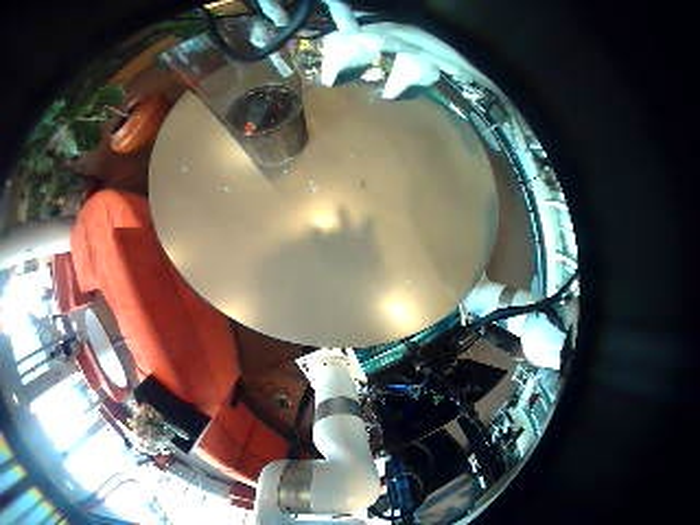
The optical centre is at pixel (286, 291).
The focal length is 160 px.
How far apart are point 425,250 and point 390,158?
179 millimetres

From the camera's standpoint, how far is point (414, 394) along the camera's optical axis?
1.018ft

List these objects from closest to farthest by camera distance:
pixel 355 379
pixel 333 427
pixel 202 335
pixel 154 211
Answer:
1. pixel 333 427
2. pixel 154 211
3. pixel 355 379
4. pixel 202 335

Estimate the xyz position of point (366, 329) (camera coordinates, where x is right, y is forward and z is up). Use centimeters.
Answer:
(15.0, 28.1, -7.1)

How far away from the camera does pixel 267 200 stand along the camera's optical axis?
10.26 inches

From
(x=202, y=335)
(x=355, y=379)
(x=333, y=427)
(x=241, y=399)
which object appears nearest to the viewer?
(x=333, y=427)

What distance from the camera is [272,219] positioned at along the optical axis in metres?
0.27

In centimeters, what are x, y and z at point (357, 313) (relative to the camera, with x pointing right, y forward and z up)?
(13.0, 27.7, -4.1)

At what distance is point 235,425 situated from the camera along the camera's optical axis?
1.06 meters

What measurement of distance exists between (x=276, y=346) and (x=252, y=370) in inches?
12.50

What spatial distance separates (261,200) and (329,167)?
0.13 meters

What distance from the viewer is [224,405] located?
3.376 ft

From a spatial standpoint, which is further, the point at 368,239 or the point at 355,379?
the point at 355,379

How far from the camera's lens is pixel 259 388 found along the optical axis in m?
1.22

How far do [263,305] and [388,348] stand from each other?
0.33m

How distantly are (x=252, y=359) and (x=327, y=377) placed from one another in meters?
0.95

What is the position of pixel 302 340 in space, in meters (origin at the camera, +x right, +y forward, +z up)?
(0.034, 0.306, -0.094)

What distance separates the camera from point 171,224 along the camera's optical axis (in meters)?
0.30

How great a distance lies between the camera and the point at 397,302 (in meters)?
0.26

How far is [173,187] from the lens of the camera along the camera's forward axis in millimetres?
280

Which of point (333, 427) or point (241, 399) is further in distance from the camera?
point (241, 399)

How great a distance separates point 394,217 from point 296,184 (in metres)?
0.18
